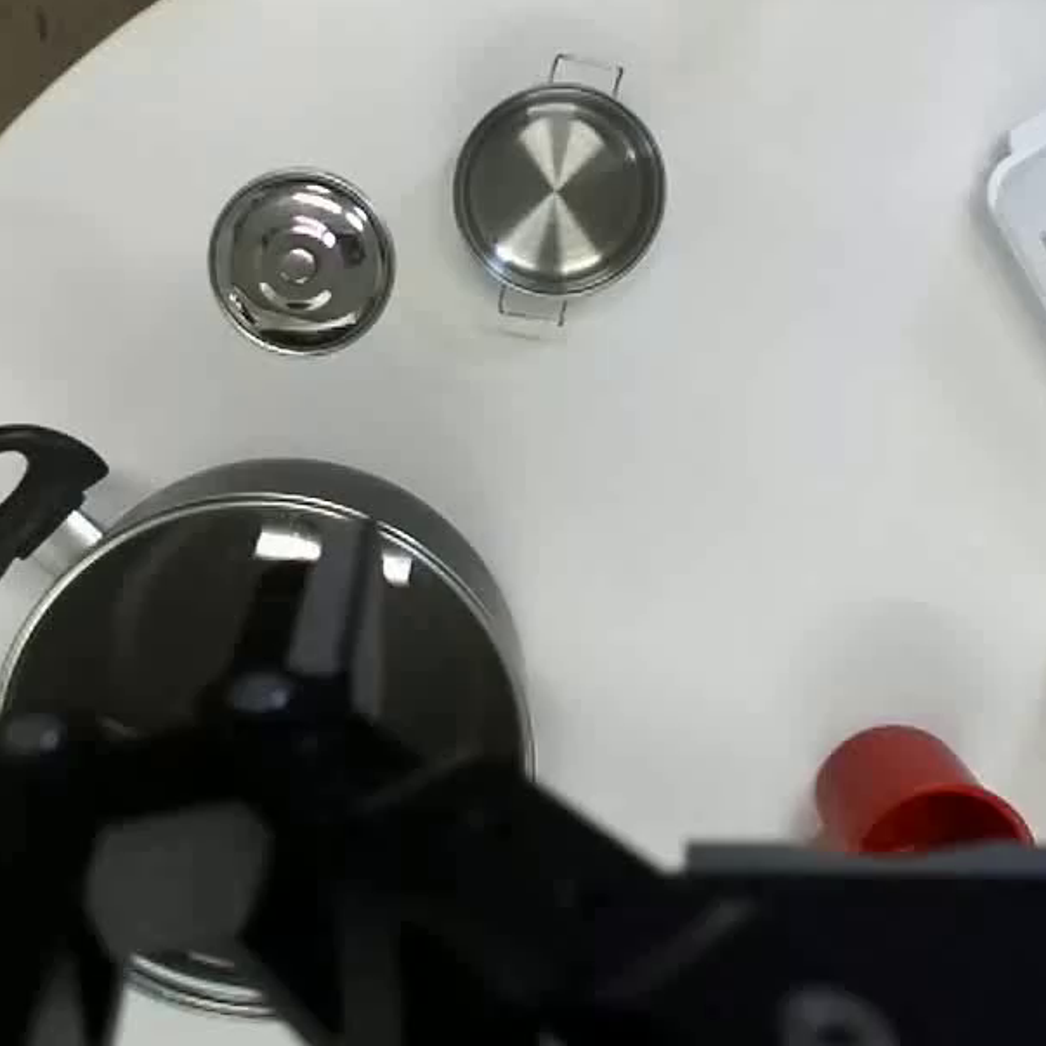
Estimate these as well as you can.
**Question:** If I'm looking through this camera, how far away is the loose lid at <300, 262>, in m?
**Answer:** Somewhere near 0.652 meters.

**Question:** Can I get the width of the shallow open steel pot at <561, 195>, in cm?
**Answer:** That'd be about 10.4 centimeters.

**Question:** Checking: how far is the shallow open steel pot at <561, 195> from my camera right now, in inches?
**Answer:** About 24.7 inches.

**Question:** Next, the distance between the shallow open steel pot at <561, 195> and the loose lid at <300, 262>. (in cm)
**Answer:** Approximately 13.7 centimeters.

